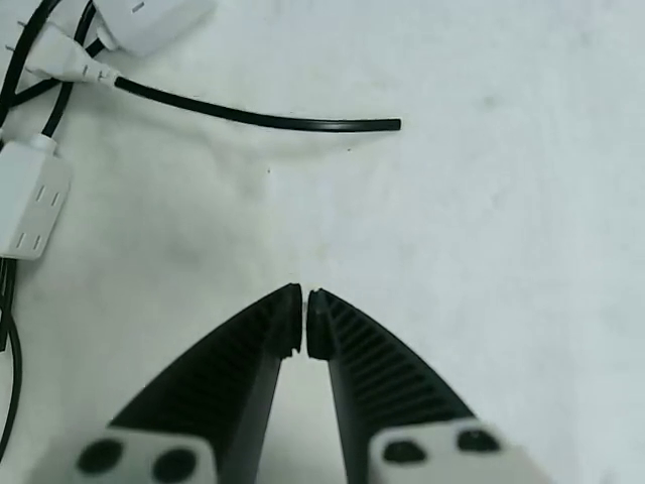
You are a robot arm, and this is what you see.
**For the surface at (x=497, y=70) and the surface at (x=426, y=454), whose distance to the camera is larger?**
surface at (x=497, y=70)

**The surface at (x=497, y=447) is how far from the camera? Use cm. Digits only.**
7.7

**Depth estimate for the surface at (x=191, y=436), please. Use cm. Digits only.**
8.0

